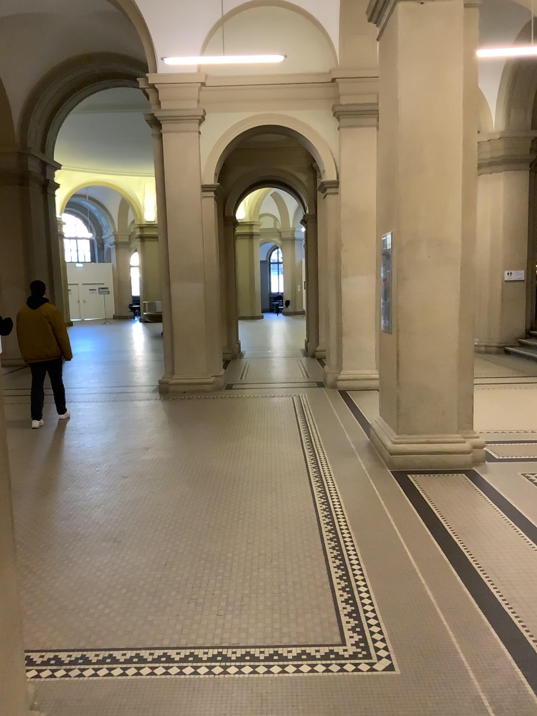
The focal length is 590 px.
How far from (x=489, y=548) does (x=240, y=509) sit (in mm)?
1687

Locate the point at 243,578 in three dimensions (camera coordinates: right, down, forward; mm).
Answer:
(-133, 1267, 3293)

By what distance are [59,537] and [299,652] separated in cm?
201

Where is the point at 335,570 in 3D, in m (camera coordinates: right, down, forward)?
(0.39, 1.25, 3.37)

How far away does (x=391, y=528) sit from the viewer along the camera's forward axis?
3.90 meters

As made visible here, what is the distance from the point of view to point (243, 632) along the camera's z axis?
2787 millimetres

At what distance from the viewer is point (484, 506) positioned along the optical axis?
4238 millimetres

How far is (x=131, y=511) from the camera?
429cm

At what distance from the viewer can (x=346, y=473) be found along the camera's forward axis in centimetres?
498

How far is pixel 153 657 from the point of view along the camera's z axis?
2.61 metres

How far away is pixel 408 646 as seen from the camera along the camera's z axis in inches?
105

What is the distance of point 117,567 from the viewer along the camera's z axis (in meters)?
3.46

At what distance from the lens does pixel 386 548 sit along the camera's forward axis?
11.9 ft

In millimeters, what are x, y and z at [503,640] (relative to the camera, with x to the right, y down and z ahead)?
(1064, 1308, 2680)
